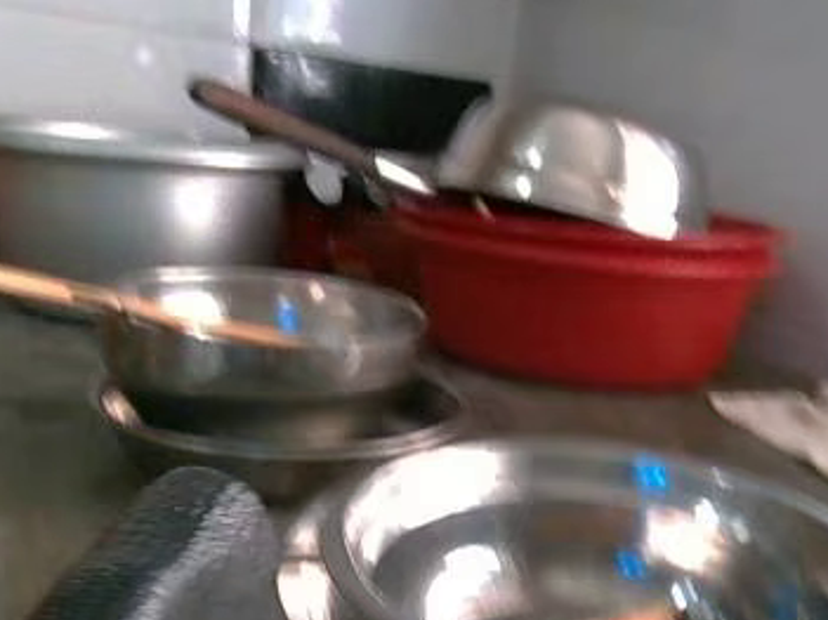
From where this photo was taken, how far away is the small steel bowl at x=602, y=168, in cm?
62.8 centimetres.
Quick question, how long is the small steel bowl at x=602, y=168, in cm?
17.9 centimetres.
